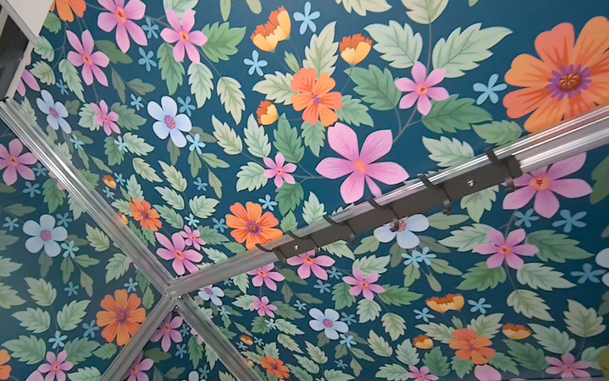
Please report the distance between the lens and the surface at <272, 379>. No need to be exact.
102 cm.
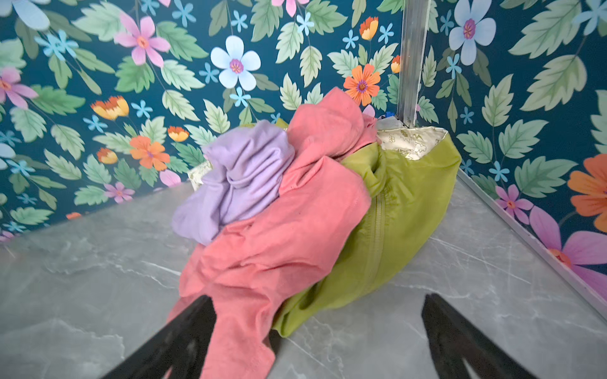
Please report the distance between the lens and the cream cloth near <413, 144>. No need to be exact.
39 cm.
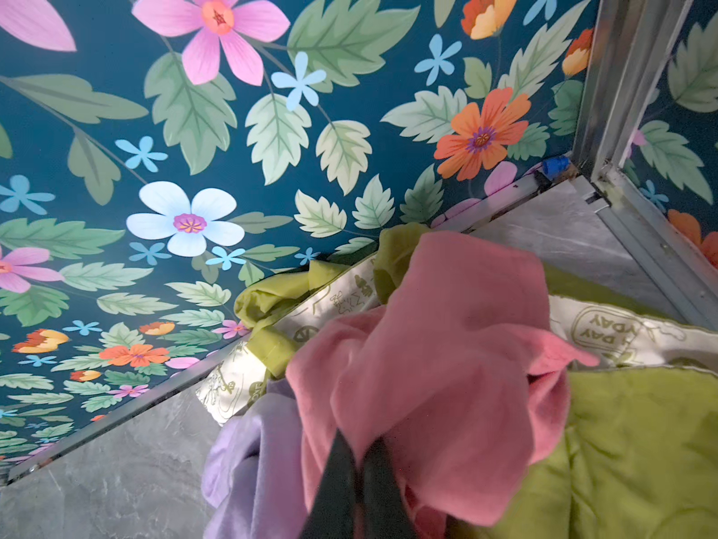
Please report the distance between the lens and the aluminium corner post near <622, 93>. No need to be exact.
24 cm.
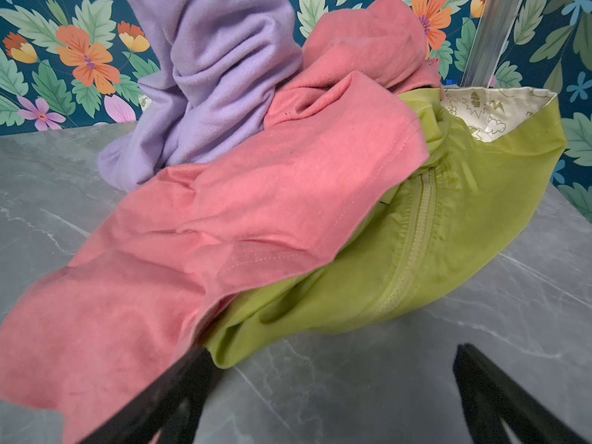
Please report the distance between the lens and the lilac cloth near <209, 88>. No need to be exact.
17 cm.
